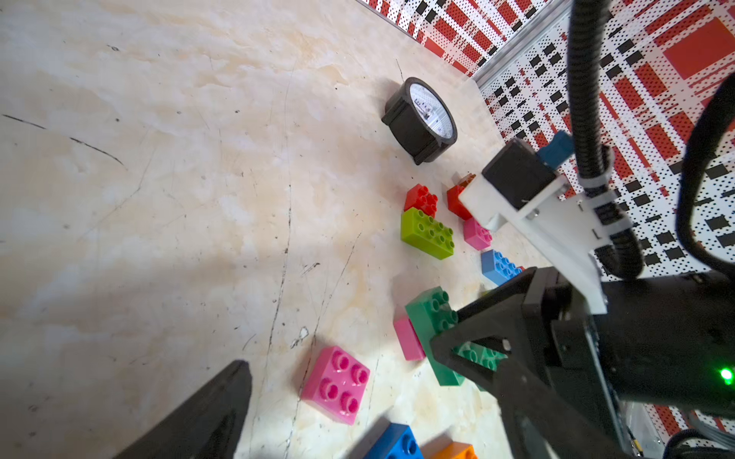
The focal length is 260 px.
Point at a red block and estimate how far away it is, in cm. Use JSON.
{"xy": [419, 199], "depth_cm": 29.0}
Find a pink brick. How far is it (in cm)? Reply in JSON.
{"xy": [333, 393], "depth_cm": 15.5}
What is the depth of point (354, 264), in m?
0.227
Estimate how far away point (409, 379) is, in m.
0.217
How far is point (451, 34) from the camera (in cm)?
62.4
